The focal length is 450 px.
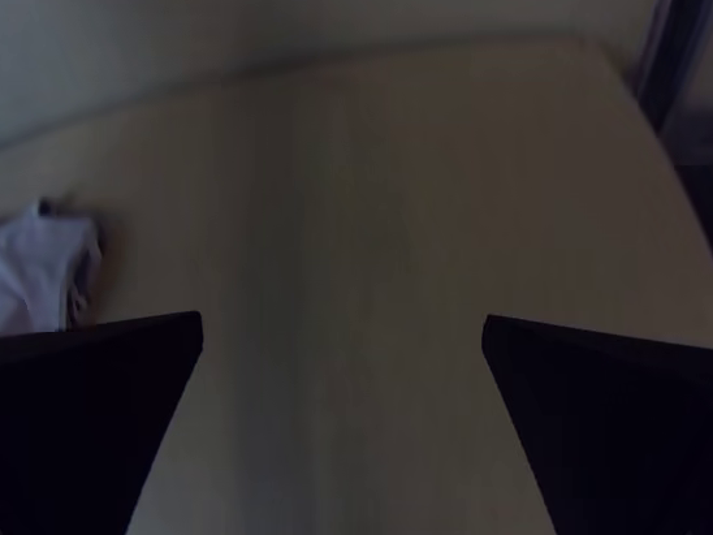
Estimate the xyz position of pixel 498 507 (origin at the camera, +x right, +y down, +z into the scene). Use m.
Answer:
(0.091, 0.158, 0.250)

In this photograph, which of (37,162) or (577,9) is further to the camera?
(37,162)

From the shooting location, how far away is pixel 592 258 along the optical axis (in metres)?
0.311

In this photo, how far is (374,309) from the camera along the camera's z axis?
1.063 ft

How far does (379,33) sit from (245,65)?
0.160 metres

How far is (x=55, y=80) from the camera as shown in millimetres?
451

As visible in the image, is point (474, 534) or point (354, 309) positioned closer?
point (474, 534)

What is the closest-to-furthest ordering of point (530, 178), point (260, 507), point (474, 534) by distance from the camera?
point (474, 534)
point (260, 507)
point (530, 178)

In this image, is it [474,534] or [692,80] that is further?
[692,80]

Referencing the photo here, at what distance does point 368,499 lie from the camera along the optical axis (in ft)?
0.872

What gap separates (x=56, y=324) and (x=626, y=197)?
523 mm

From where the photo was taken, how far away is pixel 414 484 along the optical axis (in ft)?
0.873

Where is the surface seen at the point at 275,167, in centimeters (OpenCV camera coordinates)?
(-7.4, -9.1, 39.6)

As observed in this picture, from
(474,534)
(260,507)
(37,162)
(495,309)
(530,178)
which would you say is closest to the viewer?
(474,534)

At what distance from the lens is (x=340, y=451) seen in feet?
0.928

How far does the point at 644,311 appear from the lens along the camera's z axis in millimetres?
285

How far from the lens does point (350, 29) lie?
438 mm

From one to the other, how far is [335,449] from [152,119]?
40.7 cm

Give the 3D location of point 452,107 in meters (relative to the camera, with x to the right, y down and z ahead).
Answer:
(0.092, -0.150, 0.399)

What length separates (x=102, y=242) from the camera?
0.388 metres

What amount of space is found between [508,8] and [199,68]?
1.198 ft

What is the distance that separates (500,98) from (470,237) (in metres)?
0.159

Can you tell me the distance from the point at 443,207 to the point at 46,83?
52.7cm
